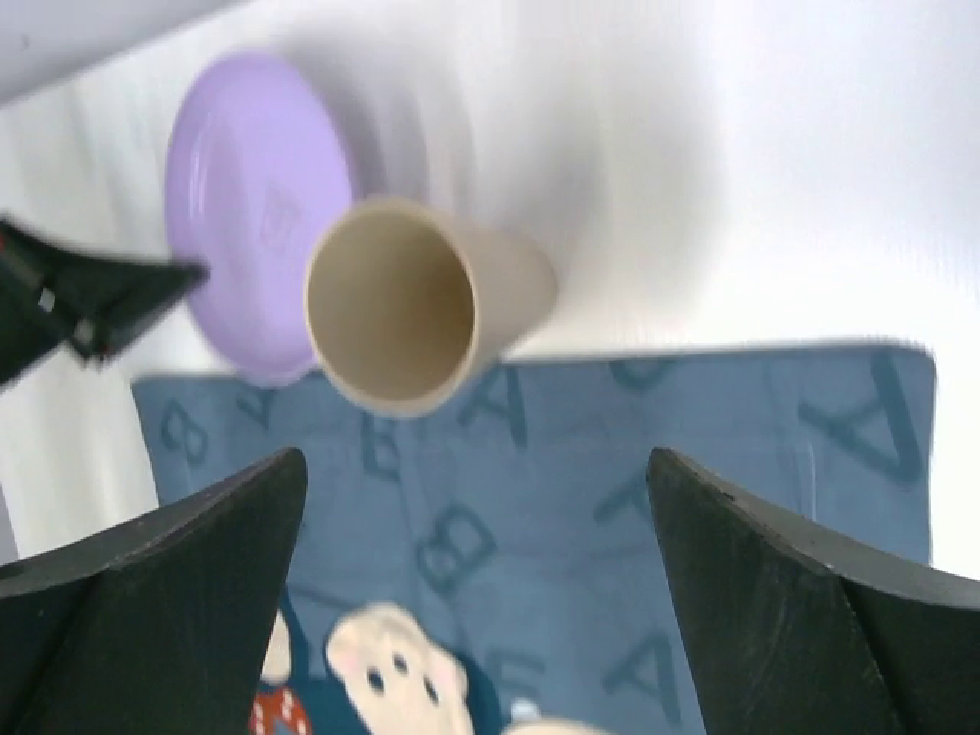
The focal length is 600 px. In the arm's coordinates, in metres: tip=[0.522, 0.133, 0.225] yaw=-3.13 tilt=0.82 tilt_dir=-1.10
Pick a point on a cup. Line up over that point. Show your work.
Cup: pixel (417, 299)
Where the gripper would land: (638, 358)
Error right in the picture: about -0.098 m
Error up in the picture: about 0.032 m
Picture right, in the arm's axes = (cos(yaw), sin(yaw)) = (cos(-3.13), sin(-3.13)) = (-1.000, -0.012)
Picture up, in the arm's axes = (-sin(yaw), cos(yaw)) = (0.012, -1.000)
Move = error right * picture right + error up * picture up = -0.098 * (-1.000, -0.012) + 0.032 * (0.012, -1.000) = (0.098, -0.031) m
Goal = tip + move = (0.522, 0.133) + (0.098, -0.031) = (0.620, 0.102) m
Distance to move = sqrt(0.098^2 + (-0.031)^2) = 0.103 m
Lined up before the move (within 0.02 m)? 0.103 >= 0.02, so no
